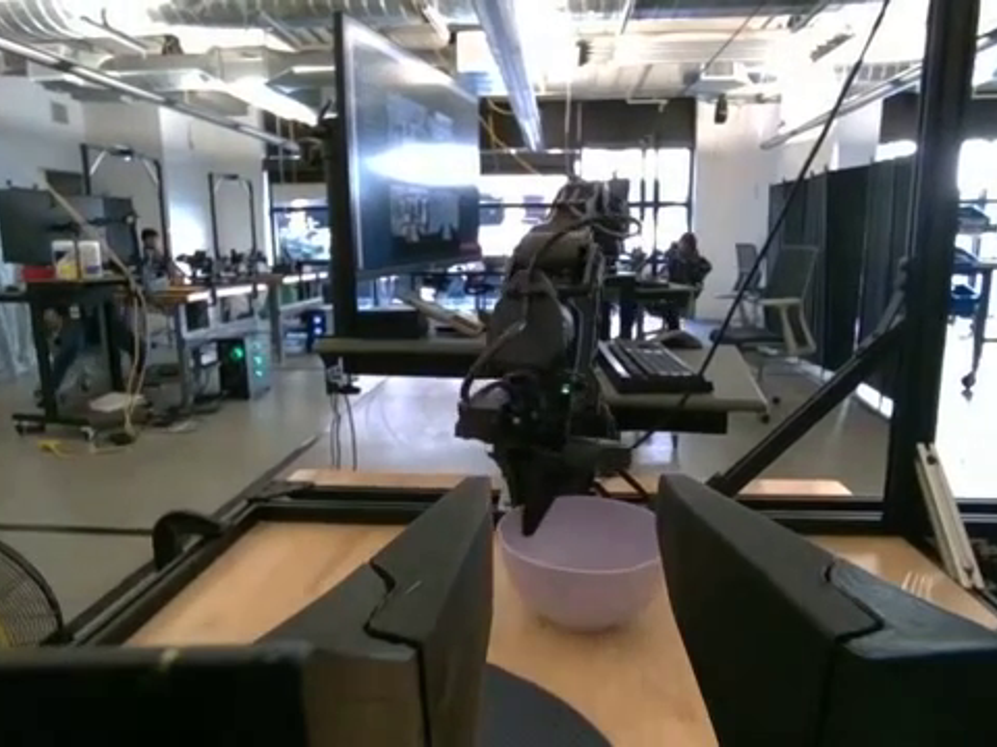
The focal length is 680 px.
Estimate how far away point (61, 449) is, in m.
3.857
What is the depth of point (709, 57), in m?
4.638
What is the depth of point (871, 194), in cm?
391.9
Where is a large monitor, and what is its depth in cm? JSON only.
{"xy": [408, 115], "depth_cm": 126.9}
